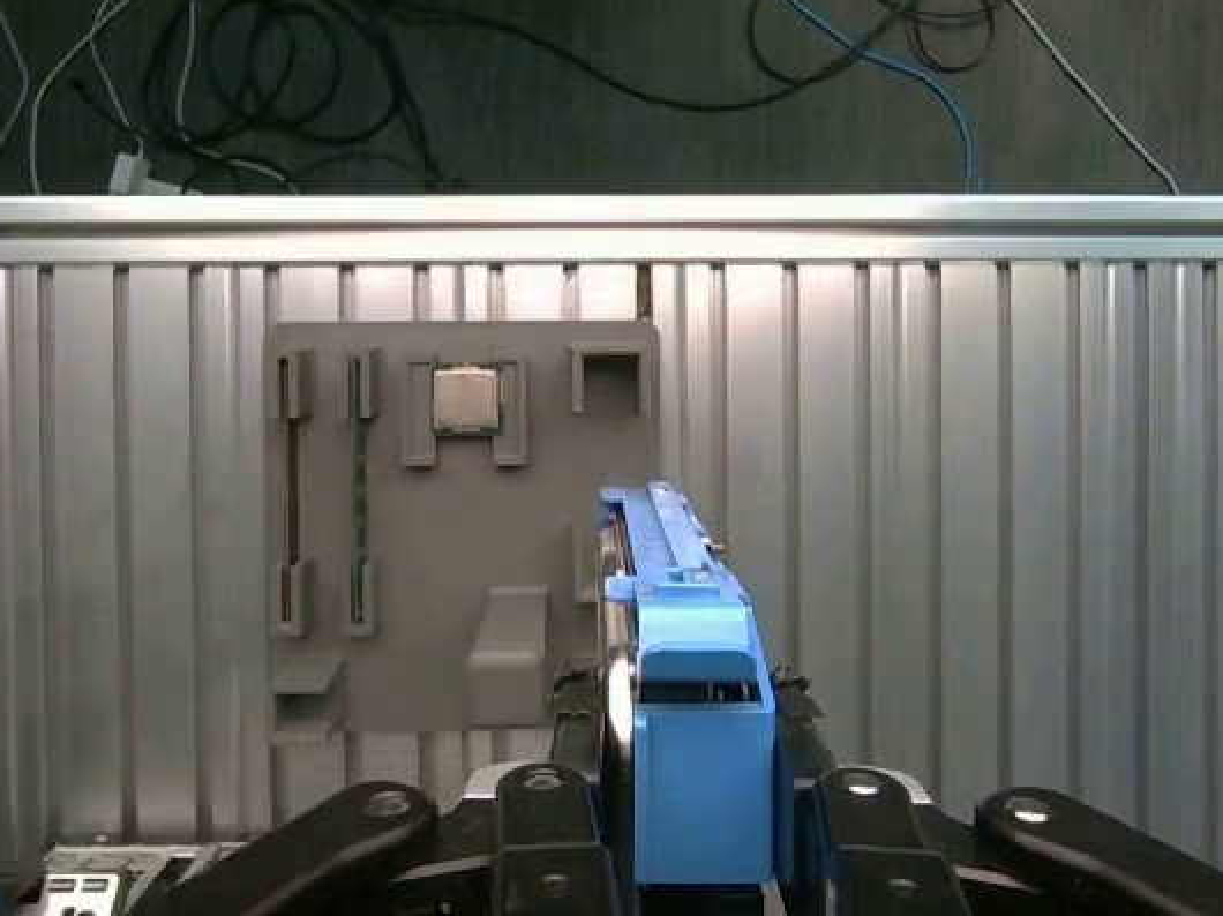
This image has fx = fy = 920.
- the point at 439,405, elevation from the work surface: 2.0 cm
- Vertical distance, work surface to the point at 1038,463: 0.0 cm
